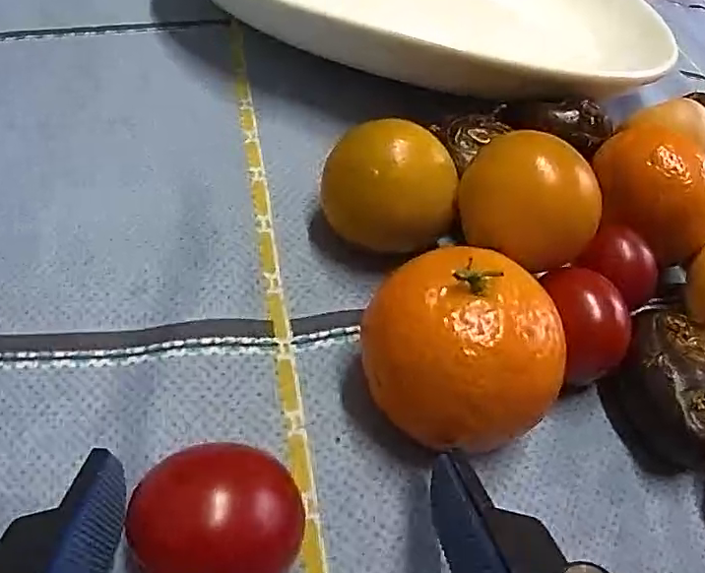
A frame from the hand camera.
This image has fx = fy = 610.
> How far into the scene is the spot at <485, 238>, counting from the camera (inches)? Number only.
5.9
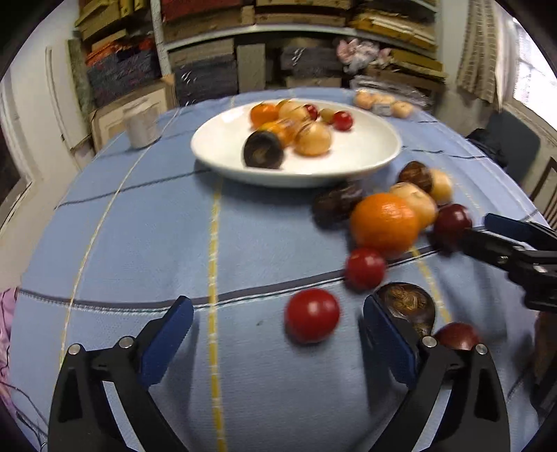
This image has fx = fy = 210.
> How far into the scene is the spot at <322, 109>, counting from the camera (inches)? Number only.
12.1
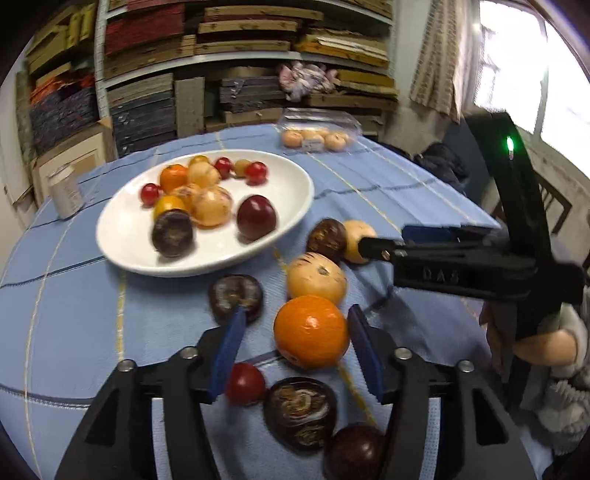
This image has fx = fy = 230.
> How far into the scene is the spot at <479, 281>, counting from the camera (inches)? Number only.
3.3
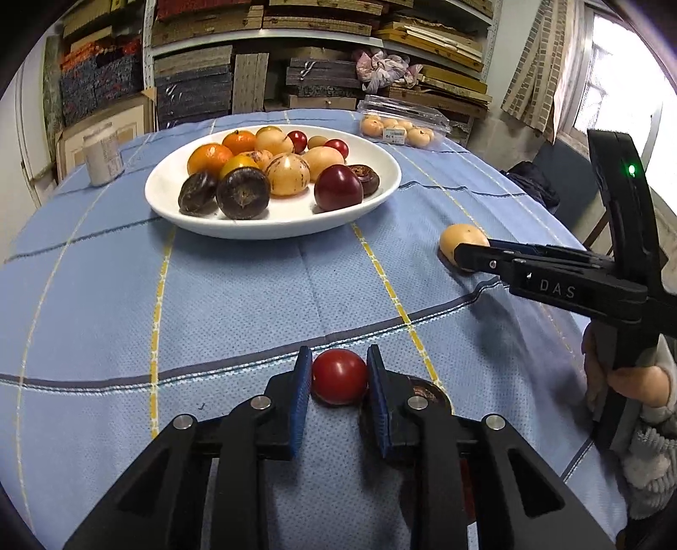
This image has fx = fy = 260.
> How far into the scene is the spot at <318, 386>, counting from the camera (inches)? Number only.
4.5
